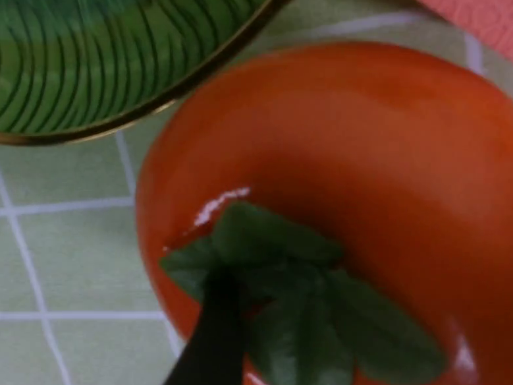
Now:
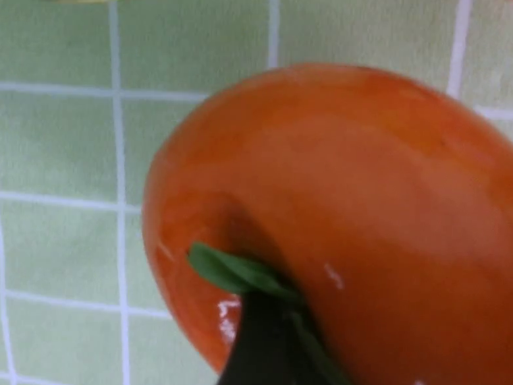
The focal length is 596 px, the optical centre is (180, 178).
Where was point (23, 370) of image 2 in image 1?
out of view
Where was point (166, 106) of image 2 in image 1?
hidden
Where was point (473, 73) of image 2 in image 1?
hidden
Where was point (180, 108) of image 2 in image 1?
hidden
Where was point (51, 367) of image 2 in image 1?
out of view
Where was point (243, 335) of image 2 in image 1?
on the gripper
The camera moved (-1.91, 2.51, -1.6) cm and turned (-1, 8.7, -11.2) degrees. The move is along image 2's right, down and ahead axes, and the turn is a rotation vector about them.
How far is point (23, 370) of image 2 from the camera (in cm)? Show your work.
Same point in image 1: out of view, so can't triangulate
Depth by eye ≈ 23.4 cm
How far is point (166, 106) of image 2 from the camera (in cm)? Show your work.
Same point in image 1: hidden, so can't triangulate
Depth by eye ≈ 18.5 cm
